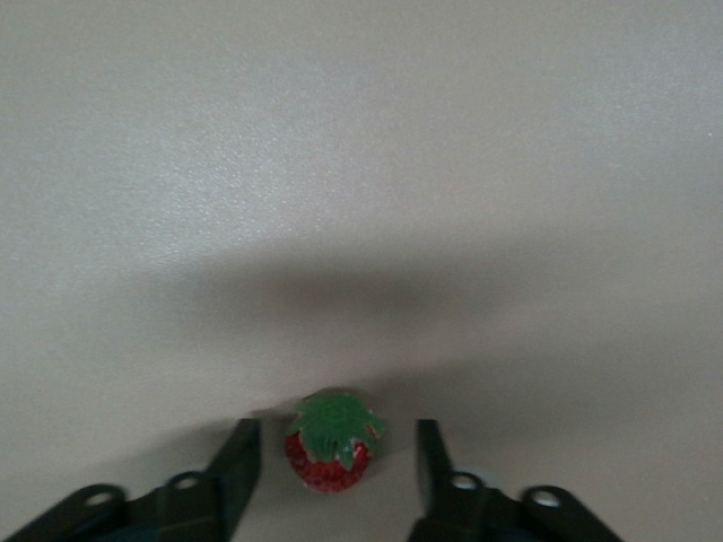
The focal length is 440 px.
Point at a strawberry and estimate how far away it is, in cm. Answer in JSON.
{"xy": [332, 437], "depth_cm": 14.4}
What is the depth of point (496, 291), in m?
0.168
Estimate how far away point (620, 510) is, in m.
0.183
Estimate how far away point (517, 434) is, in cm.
17.4
